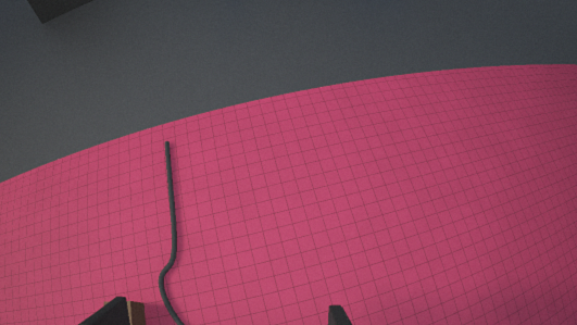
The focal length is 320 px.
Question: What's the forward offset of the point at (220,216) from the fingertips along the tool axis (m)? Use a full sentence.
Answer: In the gripper's forward direction, the gap from the tips to the point at (220,216) measures 0.153 m.

